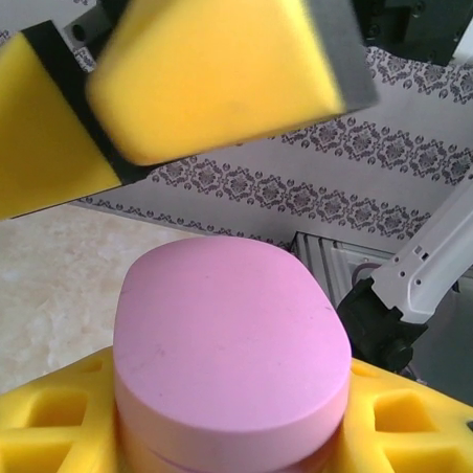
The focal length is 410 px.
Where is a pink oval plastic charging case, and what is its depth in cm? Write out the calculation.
Location: (233, 352)
Endpoints: (114, 355), (350, 355)
Size in the image = 350 - 114 = 236 px
True size ≈ 3.9 cm
Depth = focal length · true size / size in the image = 410 · 3.9 / 236 = 6.8 cm
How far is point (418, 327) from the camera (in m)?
0.432
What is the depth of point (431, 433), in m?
0.060
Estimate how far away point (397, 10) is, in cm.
19.1
